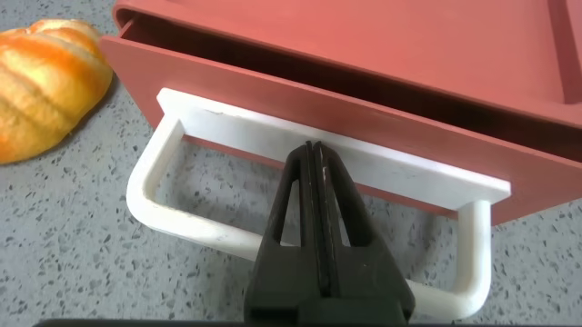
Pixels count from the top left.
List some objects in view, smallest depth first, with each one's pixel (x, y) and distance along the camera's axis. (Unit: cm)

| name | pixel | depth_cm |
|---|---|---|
| red drawer box | [561, 111] | 10.4 |
| bread roll | [53, 72] | 15.2 |

